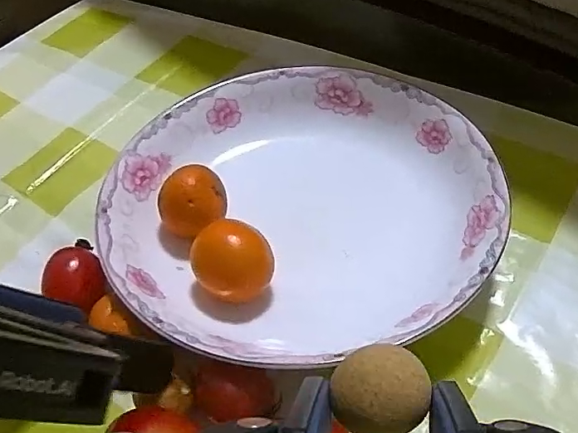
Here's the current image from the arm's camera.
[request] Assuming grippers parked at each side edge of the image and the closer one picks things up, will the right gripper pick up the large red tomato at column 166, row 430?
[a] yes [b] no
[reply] [b] no
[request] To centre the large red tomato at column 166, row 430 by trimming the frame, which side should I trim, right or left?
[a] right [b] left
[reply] [a] right
